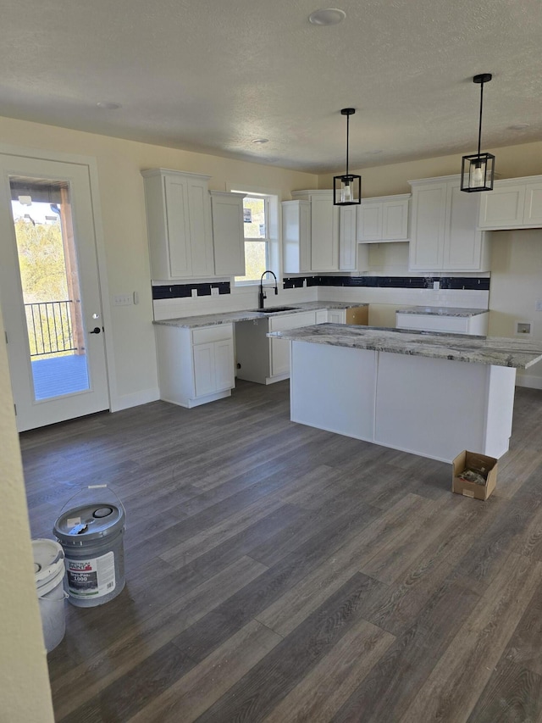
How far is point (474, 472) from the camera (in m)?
3.211
